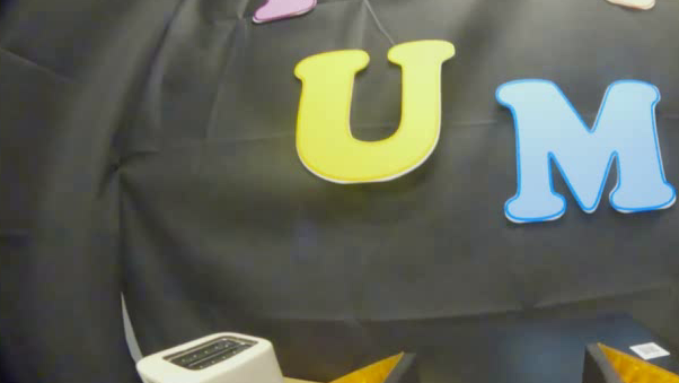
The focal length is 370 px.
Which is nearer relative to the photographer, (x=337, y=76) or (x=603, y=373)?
(x=603, y=373)

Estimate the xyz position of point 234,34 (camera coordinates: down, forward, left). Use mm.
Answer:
(-492, 945, 353)

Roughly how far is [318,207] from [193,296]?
0.41 meters

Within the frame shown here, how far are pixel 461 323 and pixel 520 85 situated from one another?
0.56 m

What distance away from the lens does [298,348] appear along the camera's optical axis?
0.70 meters

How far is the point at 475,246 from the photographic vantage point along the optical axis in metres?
0.62

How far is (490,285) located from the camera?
597 mm

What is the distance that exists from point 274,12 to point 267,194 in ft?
1.97

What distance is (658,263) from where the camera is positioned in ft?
1.56

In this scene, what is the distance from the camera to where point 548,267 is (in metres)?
0.56

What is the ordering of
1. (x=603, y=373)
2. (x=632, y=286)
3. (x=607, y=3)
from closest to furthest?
(x=603, y=373), (x=632, y=286), (x=607, y=3)

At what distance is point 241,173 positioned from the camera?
789 millimetres

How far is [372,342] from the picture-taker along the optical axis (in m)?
0.66

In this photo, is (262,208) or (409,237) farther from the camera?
(262,208)

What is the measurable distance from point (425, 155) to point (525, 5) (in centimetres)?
51.2

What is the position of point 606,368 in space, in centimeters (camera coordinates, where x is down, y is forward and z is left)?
(8.0, 9.3, -9.2)

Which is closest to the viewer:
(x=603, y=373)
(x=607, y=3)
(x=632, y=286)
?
(x=603, y=373)

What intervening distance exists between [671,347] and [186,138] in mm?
1029

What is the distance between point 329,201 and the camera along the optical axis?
0.72 m

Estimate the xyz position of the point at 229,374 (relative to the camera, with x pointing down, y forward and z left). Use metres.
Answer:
(0.275, 0.435, 0.183)

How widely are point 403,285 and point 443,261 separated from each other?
3.66 inches

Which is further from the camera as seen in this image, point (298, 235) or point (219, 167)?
point (219, 167)

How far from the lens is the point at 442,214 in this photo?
0.65 m
